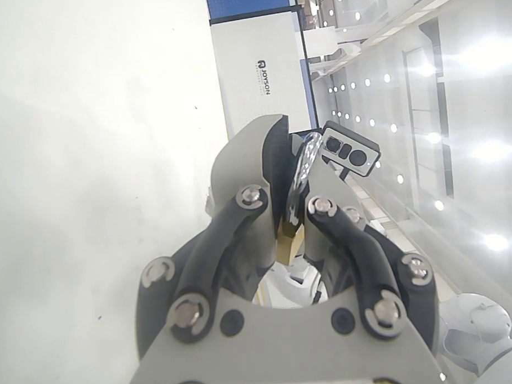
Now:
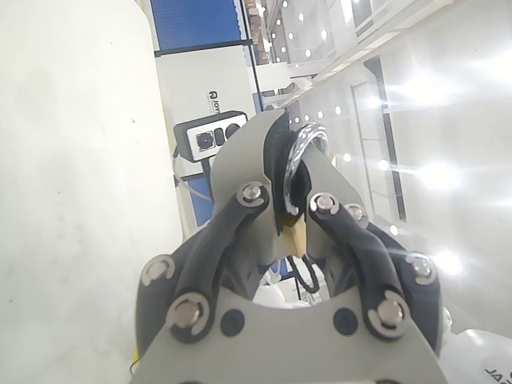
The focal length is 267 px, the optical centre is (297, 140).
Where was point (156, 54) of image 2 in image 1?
[209, 22]
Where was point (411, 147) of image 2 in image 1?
[466, 119]
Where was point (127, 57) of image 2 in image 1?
[187, 44]
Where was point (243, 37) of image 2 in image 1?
[291, 3]
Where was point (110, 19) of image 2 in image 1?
[171, 7]
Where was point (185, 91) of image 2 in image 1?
[233, 61]
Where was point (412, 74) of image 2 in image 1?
[476, 38]
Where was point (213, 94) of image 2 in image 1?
[261, 63]
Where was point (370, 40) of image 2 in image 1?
[429, 0]
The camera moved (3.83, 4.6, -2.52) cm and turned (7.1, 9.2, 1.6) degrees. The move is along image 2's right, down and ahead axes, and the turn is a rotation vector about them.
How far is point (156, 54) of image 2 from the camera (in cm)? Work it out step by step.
Match in image 1: (209, 22)
Lens distortion: small
Corrected for the turn = (209, 22) rotated by (-7.1, -9.2, -1.6) degrees = (161, 56)
Shift in x = 161 - 156 = 5 px, too small to triangulate
Depth ≈ 303.2 cm
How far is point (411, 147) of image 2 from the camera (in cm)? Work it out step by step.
Match in image 1: (466, 119)
Lens distortion: small
Corrected for the turn = (466, 119) rotated by (-7.1, -9.2, -1.6) degrees = (411, 149)
Shift in y = 149 - 147 = 2 px, too small to triangulate
Depth ≈ 485.1 cm
